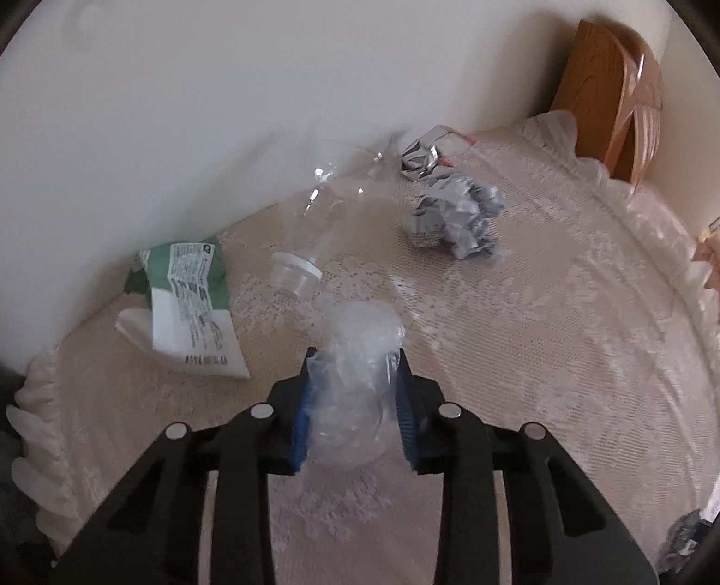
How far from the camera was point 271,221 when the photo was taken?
7.95 inches

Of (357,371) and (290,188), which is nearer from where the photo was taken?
(357,371)

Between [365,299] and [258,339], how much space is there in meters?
0.07

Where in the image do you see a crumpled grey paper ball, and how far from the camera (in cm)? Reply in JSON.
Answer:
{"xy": [455, 217], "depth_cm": 14.8}

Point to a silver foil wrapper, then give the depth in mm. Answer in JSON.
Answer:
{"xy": [421, 155], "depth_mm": 219}

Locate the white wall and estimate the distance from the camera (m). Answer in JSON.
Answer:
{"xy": [220, 106], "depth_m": 0.129}

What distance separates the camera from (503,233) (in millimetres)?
194

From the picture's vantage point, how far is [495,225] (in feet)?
0.65

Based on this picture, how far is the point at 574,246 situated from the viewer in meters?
0.19

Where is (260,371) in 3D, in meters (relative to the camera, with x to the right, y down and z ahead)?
(-0.055, 0.044, 0.146)

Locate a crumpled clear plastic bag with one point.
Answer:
[354, 360]

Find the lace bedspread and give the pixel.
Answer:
[543,360]

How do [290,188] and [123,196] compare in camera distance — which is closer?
[123,196]

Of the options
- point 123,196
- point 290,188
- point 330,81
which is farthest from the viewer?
point 290,188

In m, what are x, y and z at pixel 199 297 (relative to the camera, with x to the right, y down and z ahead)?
(-0.091, 0.003, 0.144)

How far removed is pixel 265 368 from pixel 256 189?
0.413 feet

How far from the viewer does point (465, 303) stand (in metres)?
0.17

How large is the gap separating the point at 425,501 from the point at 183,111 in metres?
0.25

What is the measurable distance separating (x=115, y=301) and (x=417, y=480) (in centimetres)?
25.2

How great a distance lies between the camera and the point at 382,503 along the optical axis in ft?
0.36

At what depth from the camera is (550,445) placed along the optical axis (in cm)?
5.8

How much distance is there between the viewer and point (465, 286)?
0.559 feet

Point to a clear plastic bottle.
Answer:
(313, 231)
